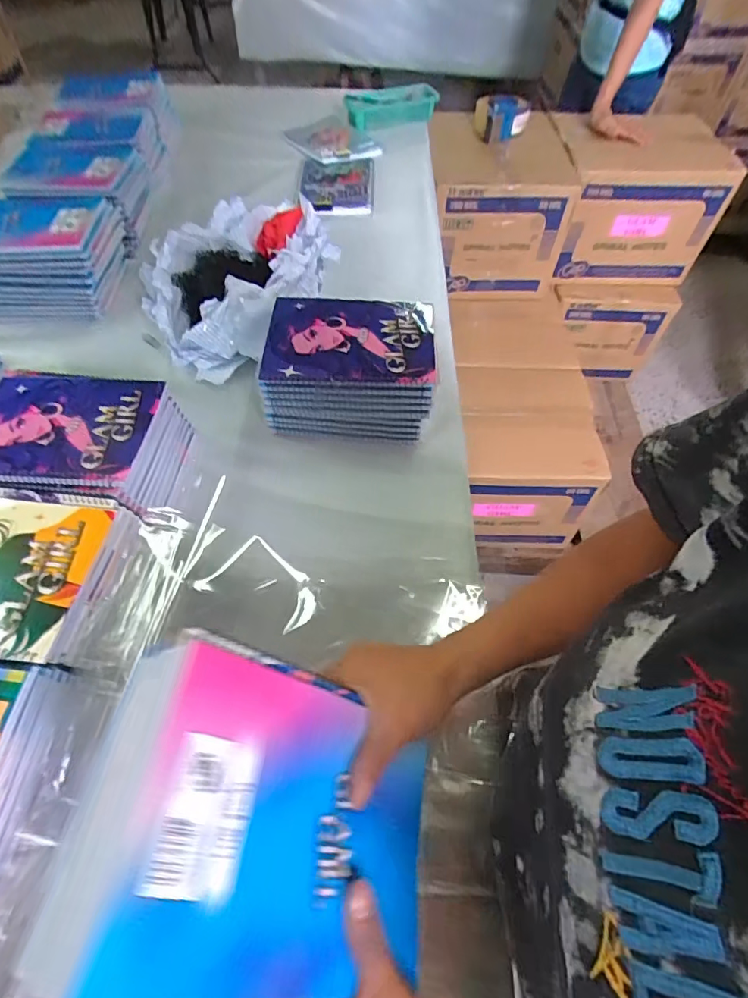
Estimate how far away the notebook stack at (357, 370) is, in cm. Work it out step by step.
Opposite edges: (258, 373), (436, 373)
True span: about 22.5 cm
Span in pixels = 436 - 258 = 178 px
Focal length: about 490 px
Distance = focal length * true span / span in pixels = 490 * 22.5 / 178 = 61.9 cm
